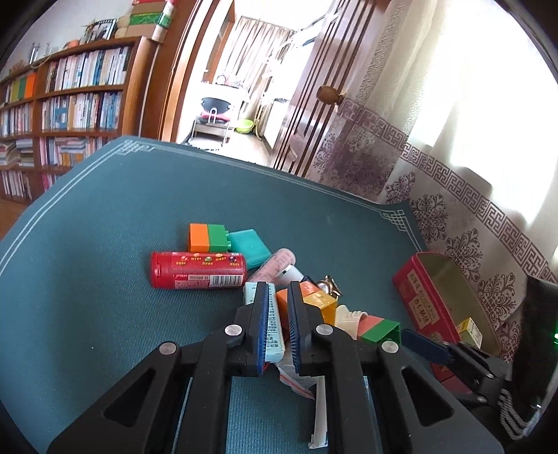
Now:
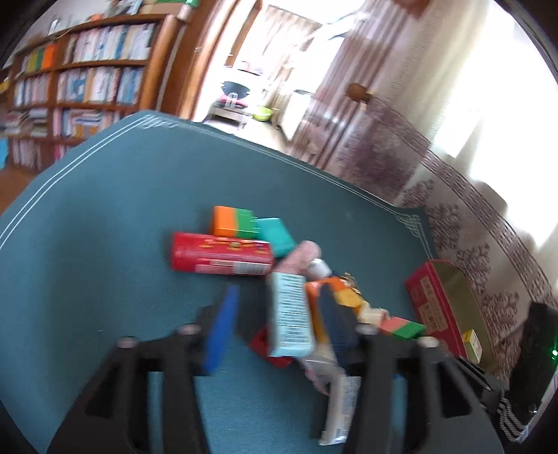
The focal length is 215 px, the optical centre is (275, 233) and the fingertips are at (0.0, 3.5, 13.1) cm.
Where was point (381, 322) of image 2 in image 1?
[358, 324]
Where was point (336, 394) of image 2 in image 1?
[321, 396]
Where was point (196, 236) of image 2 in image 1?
[172, 254]
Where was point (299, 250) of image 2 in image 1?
[274, 258]
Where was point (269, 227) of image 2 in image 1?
[243, 239]
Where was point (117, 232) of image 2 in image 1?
[102, 256]
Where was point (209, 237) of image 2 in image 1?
[185, 254]
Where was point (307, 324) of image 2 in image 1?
[277, 329]
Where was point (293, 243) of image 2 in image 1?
[268, 253]
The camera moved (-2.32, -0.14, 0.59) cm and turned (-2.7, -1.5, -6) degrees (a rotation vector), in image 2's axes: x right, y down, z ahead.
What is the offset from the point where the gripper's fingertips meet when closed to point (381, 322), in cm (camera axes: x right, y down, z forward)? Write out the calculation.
Match in image 1: (358, 324)
Lens distortion: too large to triangulate
Depth by eye ≈ 16.3 cm
Right of the camera ≈ 9.4 cm
Down from the camera ≈ 7.9 cm
Offset = (right, down, depth) - fingertips = (9.4, 7.9, 16.3) - (0.0, 3.5, 13.1) = (9.4, 4.4, 3.2) cm
Would the fingertips close on that exact spot? no
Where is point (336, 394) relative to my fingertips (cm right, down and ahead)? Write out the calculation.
Match in image 1: (321, 396)
Lens distortion: too large to triangulate
Depth by eye ≈ 13.7 cm
Right of the camera ≈ 5.1 cm
Down from the camera ≈ 13.5 cm
Offset = (right, down, depth) - fingertips = (5.1, 13.5, 13.7) - (0.0, 3.5, 13.1) = (5.1, 10.0, 0.6) cm
Would the fingertips close on that exact spot? no
